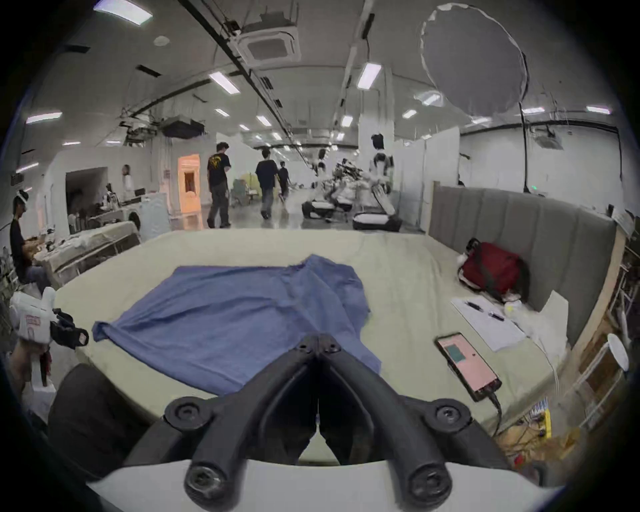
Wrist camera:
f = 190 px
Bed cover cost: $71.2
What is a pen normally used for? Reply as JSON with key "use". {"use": "writing or drawing"}
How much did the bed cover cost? $71.2
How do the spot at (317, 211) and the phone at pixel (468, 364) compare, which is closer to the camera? The phone at pixel (468, 364)
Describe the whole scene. A bed with a pale cover and a padded headboard stands in a large, brightly lit indoor space, with a blue cloth, a red and black bag, papers and a phone on it. Black gripper fingers reach in from the bottom of the view. In the background, several people are walking away near what look like robots, and another person sits at the left.
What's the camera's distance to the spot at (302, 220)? Approx. 13.4 ft
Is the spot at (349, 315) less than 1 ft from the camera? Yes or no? No
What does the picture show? A wide fisheye view from a gripper over a bed with a crumpled blue cloth on it, in a large workspace with people and robots behind.
